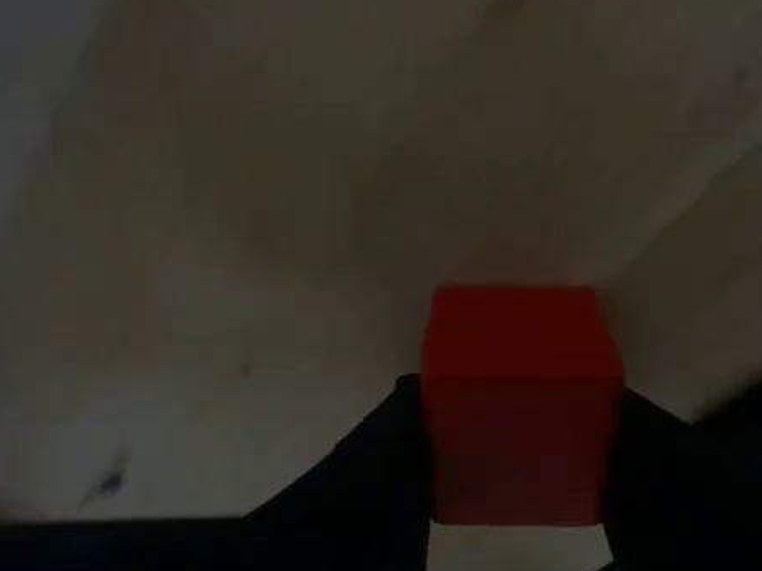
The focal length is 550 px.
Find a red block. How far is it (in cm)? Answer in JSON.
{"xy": [520, 369], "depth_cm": 8.5}
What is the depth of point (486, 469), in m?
0.091
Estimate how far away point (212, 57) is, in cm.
9.1
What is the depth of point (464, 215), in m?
0.101
